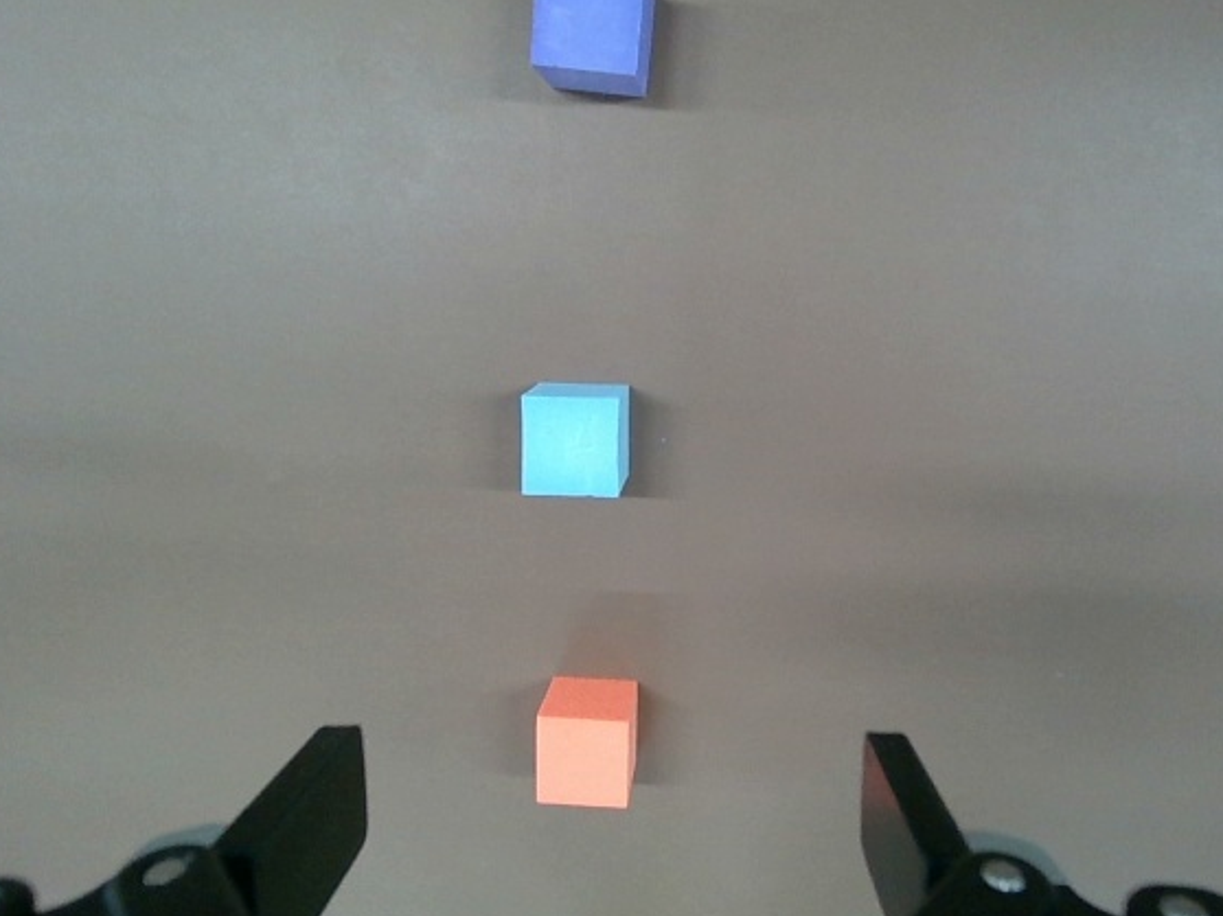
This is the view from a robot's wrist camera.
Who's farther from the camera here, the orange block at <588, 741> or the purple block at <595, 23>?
the orange block
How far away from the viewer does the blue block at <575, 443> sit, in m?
0.494 m
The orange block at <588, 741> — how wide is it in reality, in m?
0.066 m
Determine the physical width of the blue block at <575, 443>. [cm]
6.5 cm
